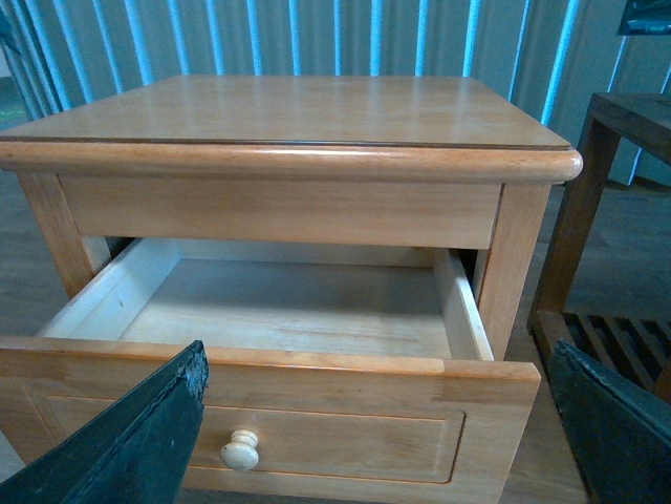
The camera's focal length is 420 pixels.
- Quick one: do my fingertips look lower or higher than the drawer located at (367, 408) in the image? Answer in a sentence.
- The fingertips are higher in the image.
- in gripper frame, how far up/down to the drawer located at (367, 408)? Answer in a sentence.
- The TCP, moving up or down in the gripper's own frame to center on the drawer located at (367, 408), needs to go 147 mm down.
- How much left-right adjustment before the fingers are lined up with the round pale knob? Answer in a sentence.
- The TCP must translate sideways to align with the round pale knob, by 72 mm to the left.
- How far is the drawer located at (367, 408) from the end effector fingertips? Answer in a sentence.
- Measured at the fingertips, my distance to the drawer located at (367, 408) is 181 mm.
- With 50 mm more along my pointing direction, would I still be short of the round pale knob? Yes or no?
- Yes
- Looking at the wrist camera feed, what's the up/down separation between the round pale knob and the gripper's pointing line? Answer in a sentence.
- In the end effector frame, the vertical misalignment between the approach axis and the round pale knob is 179 mm down.
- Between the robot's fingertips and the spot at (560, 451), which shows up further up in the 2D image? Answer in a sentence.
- The robot's fingertips are further up in the 2D image.
